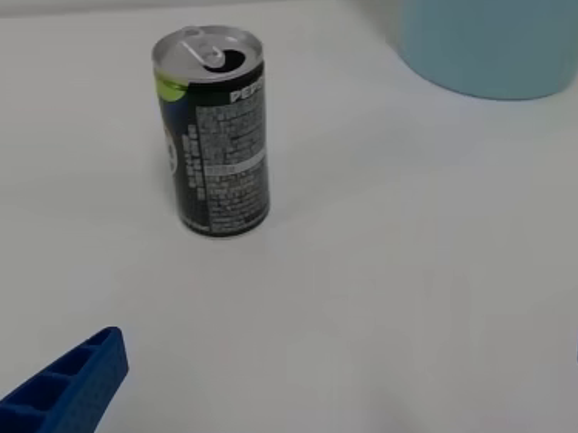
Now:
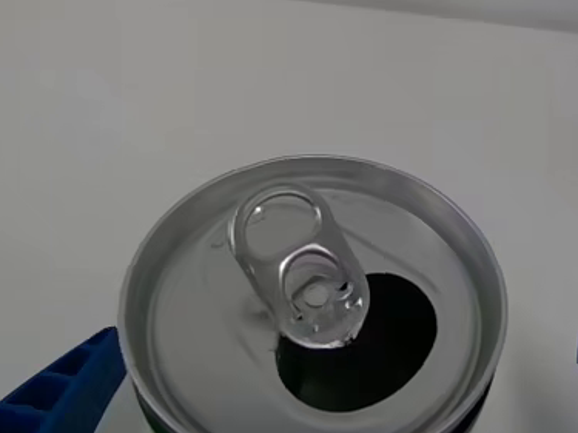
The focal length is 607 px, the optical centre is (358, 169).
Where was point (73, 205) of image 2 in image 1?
[29, 138]
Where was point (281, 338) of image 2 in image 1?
[204, 65]
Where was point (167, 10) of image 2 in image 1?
[21, 31]
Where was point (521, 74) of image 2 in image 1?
[268, 27]
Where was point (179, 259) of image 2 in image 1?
[164, 57]
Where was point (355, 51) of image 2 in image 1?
[164, 32]
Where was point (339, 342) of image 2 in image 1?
[220, 64]
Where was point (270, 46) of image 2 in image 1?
[107, 39]
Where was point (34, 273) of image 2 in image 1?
[27, 169]
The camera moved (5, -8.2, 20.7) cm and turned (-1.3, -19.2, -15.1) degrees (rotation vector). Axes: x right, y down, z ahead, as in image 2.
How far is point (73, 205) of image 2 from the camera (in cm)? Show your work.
Same point in image 1: (29, 138)
Lens distortion: small
Corrected for the turn = (29, 138) rotated by (1.3, 19.2, 15.1) degrees = (275, 77)
Parallax in x = 275 - 73 = 202 px
Pixels from centre = 275 - 358 = -83 px
Depth = (focal length * move right - pixels from centre * move ahead) / parallax = (607 * 5 - (-83) * 20.7) / 202 = (3035 - (-1718.1)) / 202 = 4753.1 / 202 = 23.5 cm
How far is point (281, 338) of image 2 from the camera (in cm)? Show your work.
Same point in image 1: (204, 65)
Lens distortion: small
Corrected for the turn = (204, 65) rotated by (1.3, 19.2, 15.1) degrees = (442, 44)
Parallax in y = 44 - 338 = -294 px
Pixels from centre = 44 - 169 = -125 px
Depth = (focal length * move down - pixels from centre * move ahead) / parallax = (607 * (-8.2) - (-125) * 20.7) / (-294) = (-4977.4 - (-2587.5)) / (-294) = -2389.9 / (-294) = 8.1 cm
